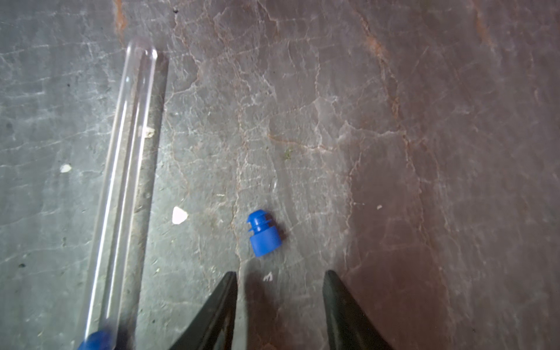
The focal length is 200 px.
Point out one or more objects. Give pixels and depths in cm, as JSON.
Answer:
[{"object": "loose stopper", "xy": [263, 235], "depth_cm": 10.4}]

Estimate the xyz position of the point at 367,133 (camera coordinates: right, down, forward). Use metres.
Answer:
(0.062, -0.025, 0.133)

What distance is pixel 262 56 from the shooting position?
0.130 m

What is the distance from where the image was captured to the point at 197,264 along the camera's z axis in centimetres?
10.8

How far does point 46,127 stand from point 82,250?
0.066 m

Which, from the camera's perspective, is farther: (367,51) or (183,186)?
(367,51)

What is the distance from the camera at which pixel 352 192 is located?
0.126 m

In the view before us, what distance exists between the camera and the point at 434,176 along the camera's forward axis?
0.135 metres

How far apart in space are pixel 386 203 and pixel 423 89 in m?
0.086

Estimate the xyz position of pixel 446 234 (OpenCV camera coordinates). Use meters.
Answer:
(0.113, 0.038, 0.131)

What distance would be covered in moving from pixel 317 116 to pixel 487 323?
166mm

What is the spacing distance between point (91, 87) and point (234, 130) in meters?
0.084

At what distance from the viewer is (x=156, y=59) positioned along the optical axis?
4.70 inches

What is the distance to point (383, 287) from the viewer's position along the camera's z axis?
12.0cm

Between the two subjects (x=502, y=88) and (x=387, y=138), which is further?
(x=502, y=88)

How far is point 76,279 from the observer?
0.099 meters

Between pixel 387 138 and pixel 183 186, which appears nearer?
pixel 183 186

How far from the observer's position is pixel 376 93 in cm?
13.8
